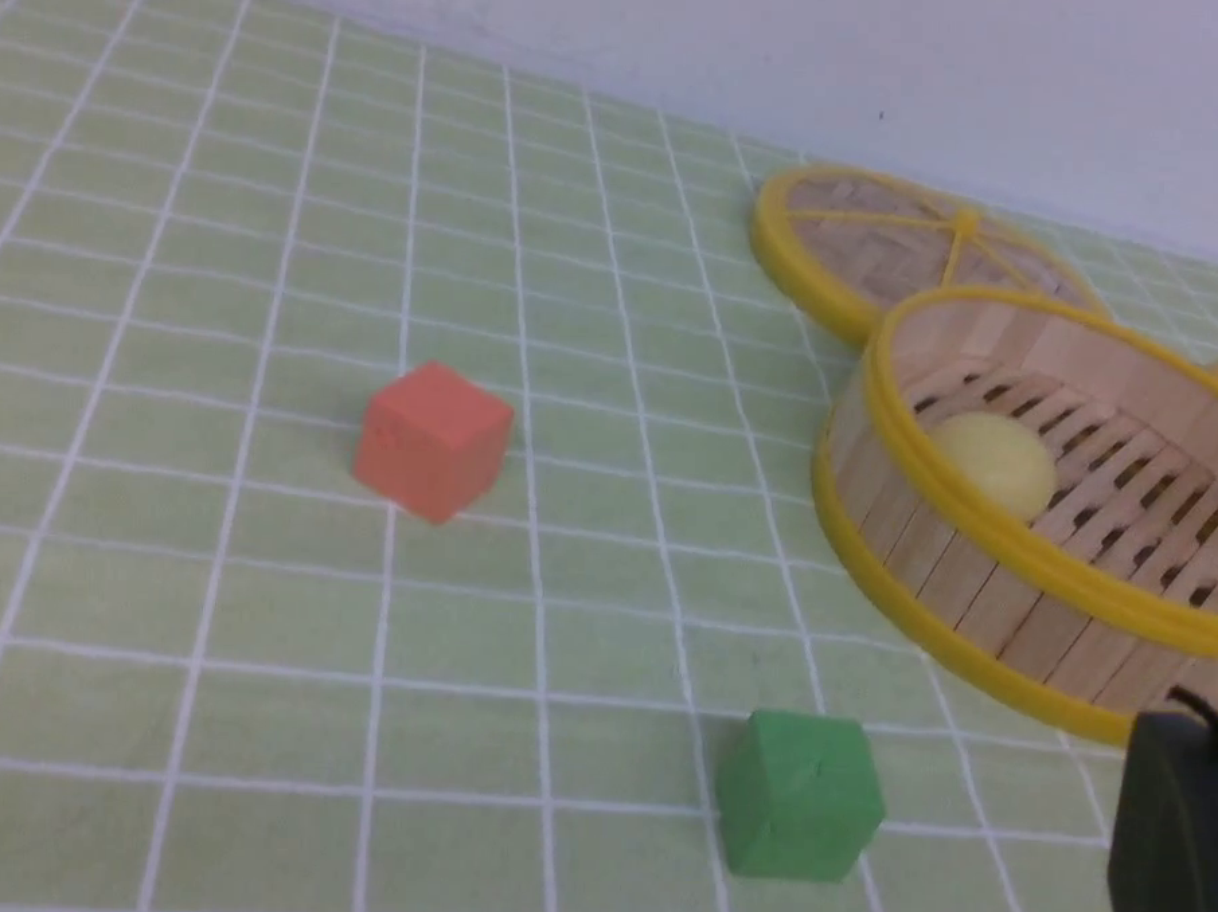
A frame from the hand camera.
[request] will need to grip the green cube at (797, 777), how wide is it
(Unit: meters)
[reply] 0.05 meters
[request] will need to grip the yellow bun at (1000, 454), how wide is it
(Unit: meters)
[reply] 0.05 meters
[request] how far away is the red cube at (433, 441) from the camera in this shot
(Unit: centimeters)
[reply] 39 centimeters
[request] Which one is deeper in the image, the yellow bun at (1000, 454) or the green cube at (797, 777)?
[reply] the yellow bun
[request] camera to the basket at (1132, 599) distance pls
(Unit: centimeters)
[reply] 41 centimeters
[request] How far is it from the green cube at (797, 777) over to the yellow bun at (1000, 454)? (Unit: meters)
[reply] 0.17 meters
